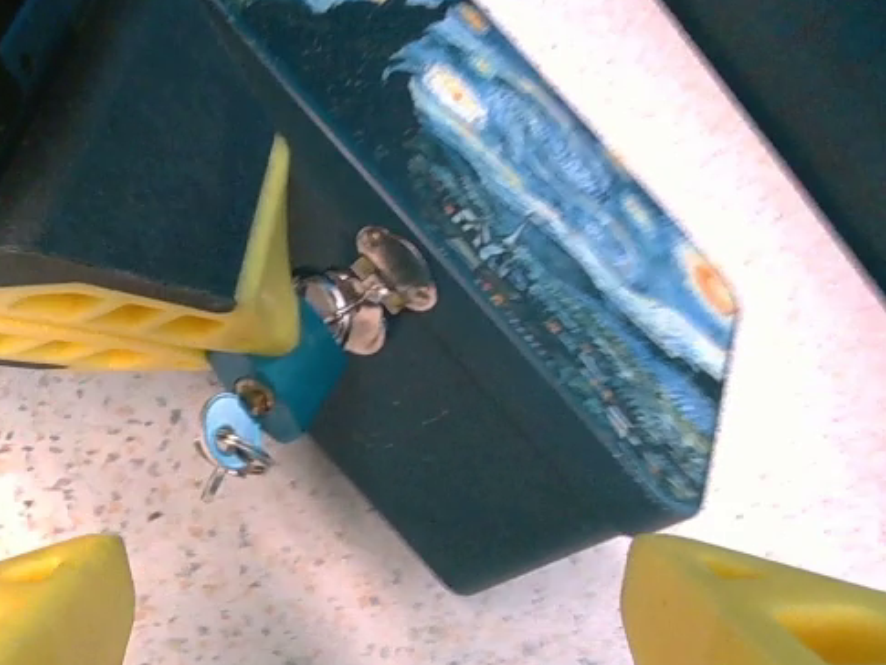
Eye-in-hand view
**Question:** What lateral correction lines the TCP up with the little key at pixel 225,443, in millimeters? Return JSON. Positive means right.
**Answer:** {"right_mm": -27}

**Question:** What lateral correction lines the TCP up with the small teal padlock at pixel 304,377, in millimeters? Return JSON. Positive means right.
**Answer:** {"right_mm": -14}

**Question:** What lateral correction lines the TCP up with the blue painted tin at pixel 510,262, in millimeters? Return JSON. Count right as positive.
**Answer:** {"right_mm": 33}

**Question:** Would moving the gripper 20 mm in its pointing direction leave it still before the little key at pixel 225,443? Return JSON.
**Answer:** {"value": true}

